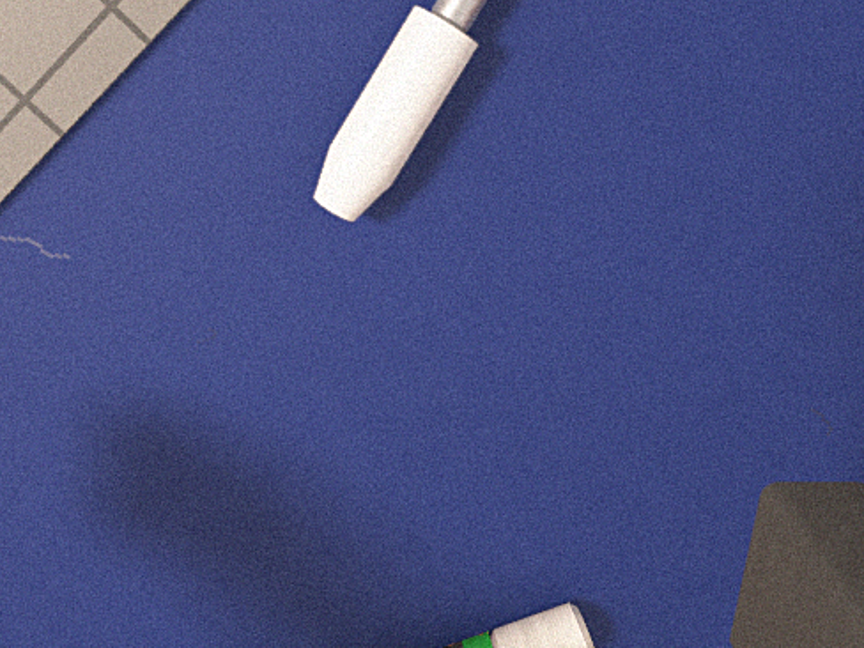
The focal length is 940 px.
Input: Report the horizontal and vertical correction that brings the gripper in line with the plug. Give it in centimeters.
Output: Right: 2.0 centimeters, up: 3.4 centimeters.
Input: What's the depth to the plug? Give it in centimeters.
Output: 11.9 centimeters.
Input: what's the side-to-side gap from the fingers to pixel [769, 138]
Give it in centimeters.
Output: Right: 7.2 centimeters.
Input: How far to the side of the end effector does pixel [797, 424] lie? Give it in centimeters.
Output: Right: 8.1 centimeters.
